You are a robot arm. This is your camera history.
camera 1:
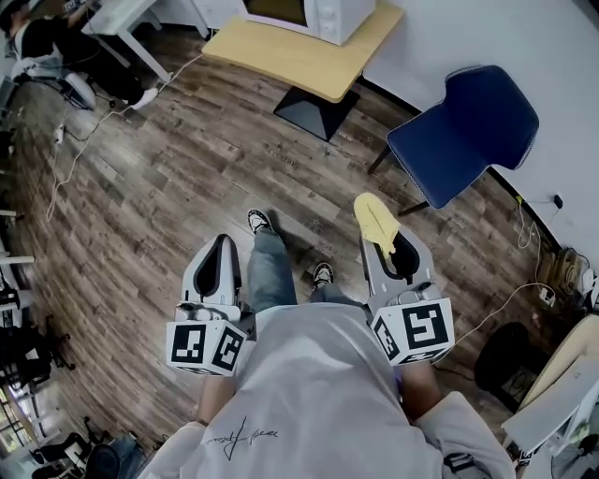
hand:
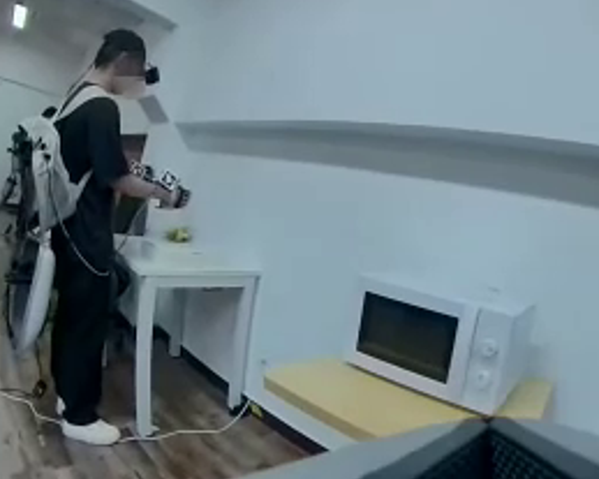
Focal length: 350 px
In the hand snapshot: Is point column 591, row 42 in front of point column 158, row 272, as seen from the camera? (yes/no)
Yes
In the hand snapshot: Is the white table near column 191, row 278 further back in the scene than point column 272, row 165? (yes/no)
No
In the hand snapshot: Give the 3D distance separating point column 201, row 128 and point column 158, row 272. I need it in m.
~1.25 meters
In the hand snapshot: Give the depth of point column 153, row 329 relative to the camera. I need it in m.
About 2.76 meters from the camera.
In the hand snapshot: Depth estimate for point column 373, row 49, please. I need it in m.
Estimated at 1.38 meters.
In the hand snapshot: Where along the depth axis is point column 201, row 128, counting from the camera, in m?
About 2.50 meters from the camera.
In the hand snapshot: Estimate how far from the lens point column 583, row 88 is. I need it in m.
Close to 0.75 meters.
